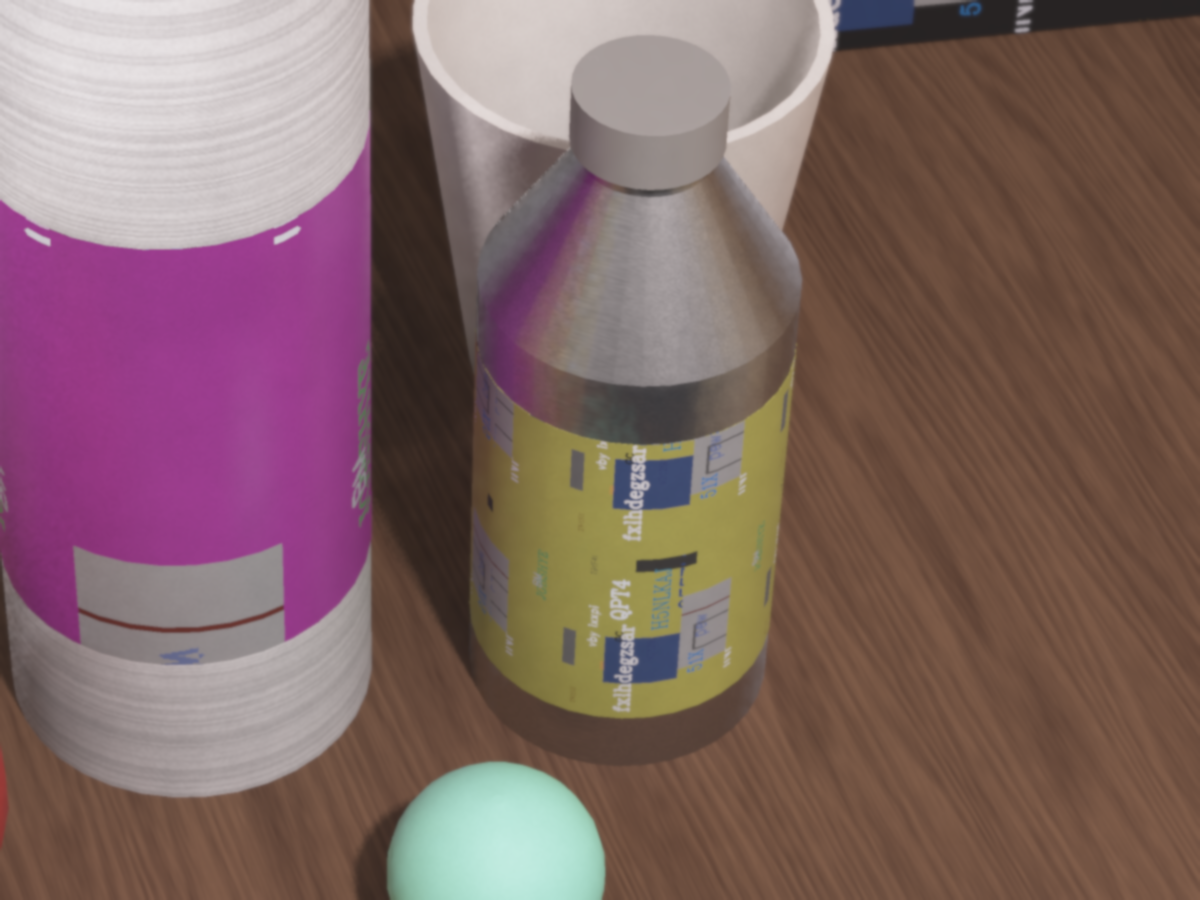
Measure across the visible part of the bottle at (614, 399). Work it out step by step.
Real span ≈ 6.2 cm
Endpoints: (474, 395), (790, 405)
Apparent span = sqrt((790 - 474)^2 + (405 - 395)^2) = 316 px
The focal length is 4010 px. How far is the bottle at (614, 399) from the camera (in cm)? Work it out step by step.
Distance from the camera = focal length * real span / apparent span = 4010 * 6.2 / 316 = 78.7 cm
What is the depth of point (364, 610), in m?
0.83
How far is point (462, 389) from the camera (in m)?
0.92
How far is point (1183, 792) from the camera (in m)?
0.84
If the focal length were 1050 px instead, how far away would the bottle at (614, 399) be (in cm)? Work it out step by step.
Distance from the camera = focal length * real span / apparent span = 1050 * 6.2 / 316 = 20.6 cm
